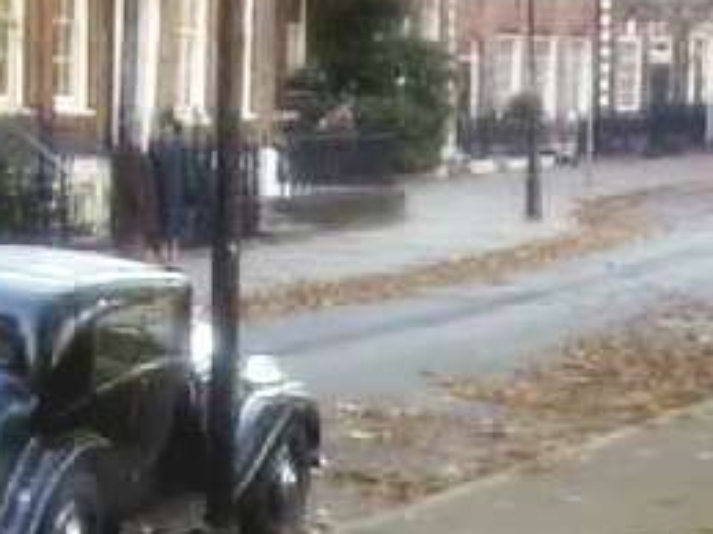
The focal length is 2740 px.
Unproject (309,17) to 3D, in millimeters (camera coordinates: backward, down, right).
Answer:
(-53448, -4857, -910)

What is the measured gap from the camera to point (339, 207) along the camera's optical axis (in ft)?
140

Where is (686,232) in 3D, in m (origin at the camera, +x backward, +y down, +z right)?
(-44.96, -0.56, 5.34)

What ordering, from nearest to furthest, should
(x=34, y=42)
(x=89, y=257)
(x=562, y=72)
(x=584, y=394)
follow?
1. (x=89, y=257)
2. (x=584, y=394)
3. (x=34, y=42)
4. (x=562, y=72)

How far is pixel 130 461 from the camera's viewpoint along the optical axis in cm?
1320

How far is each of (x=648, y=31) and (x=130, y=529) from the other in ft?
203

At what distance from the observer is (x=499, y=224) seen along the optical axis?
43827 mm

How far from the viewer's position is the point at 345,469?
17.7 meters

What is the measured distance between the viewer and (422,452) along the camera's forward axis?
18816 mm

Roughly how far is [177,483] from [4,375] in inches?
58.4

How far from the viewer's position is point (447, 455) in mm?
18639

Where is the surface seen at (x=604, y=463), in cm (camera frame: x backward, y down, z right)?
(-1758, 125, 157)

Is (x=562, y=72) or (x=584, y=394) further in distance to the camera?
(x=562, y=72)

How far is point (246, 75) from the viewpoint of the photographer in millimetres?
45635

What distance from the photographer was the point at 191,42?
44.3m

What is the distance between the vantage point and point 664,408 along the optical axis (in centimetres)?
2133

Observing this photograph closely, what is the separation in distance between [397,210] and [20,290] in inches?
1249

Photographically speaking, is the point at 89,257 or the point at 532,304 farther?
the point at 532,304

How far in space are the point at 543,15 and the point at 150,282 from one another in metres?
55.3

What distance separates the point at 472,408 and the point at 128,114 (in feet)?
64.5

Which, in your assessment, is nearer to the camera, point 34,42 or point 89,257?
point 89,257

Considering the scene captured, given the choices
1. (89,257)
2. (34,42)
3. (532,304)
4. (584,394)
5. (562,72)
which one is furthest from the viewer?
(562,72)

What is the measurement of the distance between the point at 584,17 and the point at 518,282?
3640cm
